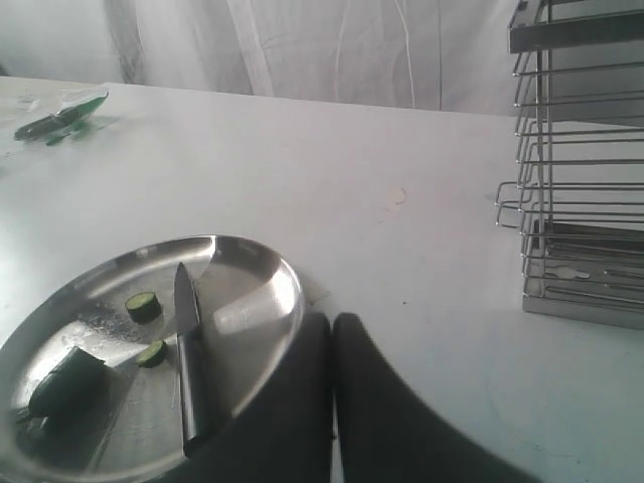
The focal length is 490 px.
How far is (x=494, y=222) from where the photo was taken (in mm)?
491

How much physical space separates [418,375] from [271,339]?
12.0 centimetres

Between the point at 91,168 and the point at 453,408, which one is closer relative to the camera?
the point at 453,408

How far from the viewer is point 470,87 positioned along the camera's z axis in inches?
30.58

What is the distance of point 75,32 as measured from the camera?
3.955 ft

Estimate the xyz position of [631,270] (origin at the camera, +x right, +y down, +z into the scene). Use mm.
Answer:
(245, 40, 394)

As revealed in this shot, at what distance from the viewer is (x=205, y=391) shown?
1.193 feet

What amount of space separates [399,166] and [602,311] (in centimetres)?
31.6

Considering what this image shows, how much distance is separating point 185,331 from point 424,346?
0.194 metres

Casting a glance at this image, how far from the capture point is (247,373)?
37.6 centimetres

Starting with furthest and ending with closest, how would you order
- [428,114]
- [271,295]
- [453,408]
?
[428,114] > [271,295] > [453,408]

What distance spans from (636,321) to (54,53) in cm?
140.1

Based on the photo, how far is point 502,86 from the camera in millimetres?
752

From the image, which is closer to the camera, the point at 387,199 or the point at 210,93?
the point at 387,199

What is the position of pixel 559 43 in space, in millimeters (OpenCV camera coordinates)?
(132, -97, 277)

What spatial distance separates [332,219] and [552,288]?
23.7 cm

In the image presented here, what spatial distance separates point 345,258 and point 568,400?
225 mm

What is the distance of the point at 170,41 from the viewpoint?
3.466 ft

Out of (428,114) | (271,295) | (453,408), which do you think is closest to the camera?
(453,408)

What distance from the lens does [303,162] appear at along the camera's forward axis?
682mm

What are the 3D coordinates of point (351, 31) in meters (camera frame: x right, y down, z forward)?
(0.052, -0.312, 0.830)

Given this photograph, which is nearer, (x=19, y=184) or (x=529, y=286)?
(x=529, y=286)

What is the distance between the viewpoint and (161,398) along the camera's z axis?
1.212 feet
